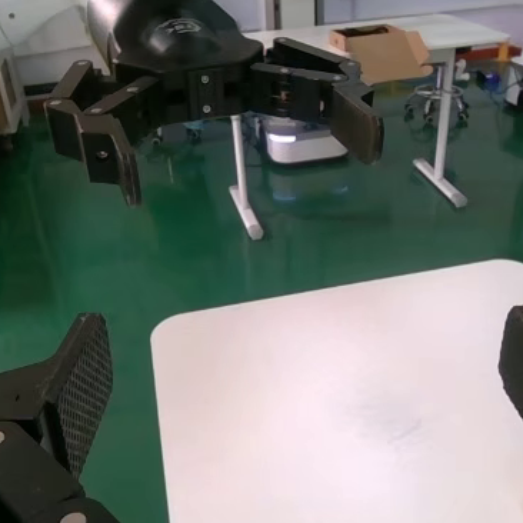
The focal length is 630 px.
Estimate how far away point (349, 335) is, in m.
0.856
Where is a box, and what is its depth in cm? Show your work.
Position in the image: (389, 52)
Edges: (378, 26), (384, 80)
Size in the image = √((384 − 378)² + (80 − 26)²) = 54 px
Physical size ≈ 19.7 cm
Distance from the camera = focal length × physical size / size in the image = 630 × 19.7 / 54 = 229.8 cm
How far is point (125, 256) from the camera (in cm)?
255.6
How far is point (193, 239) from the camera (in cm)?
265.5
